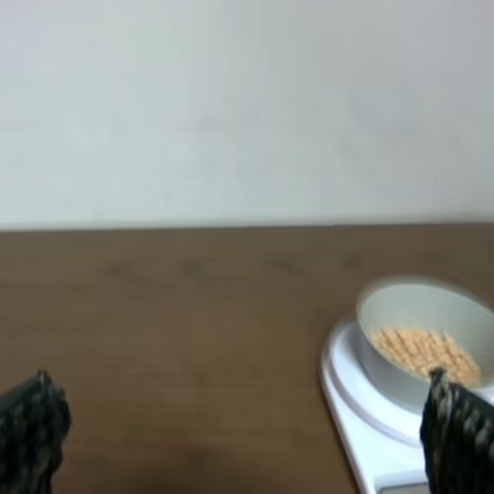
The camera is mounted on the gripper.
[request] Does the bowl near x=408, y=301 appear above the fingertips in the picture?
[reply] Yes.
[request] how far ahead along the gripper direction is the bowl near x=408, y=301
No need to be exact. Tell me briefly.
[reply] 26 cm from the fingertips.
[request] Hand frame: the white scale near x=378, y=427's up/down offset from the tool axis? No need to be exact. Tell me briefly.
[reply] About 19 cm down.
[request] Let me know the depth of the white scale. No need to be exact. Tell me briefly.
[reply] Roughly 32 cm from the viewpoint.
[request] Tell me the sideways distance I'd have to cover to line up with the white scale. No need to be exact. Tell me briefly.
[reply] Around 9 cm right.
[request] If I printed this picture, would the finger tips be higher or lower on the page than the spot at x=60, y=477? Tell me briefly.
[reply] The finger tips are higher in the picture.
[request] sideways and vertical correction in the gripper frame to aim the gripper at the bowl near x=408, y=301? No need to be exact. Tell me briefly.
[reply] You'd move 14 cm right and 14 cm down.
